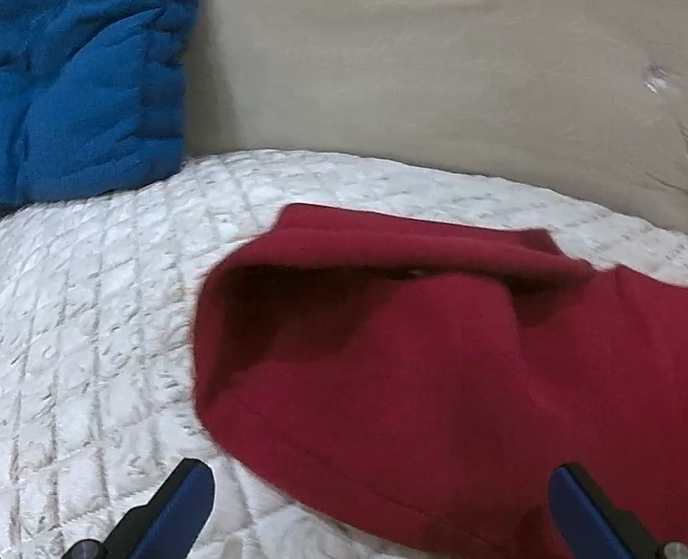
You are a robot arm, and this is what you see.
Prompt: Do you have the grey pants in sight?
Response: nope

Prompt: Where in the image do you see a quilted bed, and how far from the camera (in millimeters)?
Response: (x=60, y=371), 199 mm

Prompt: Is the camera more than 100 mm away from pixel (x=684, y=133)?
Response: yep

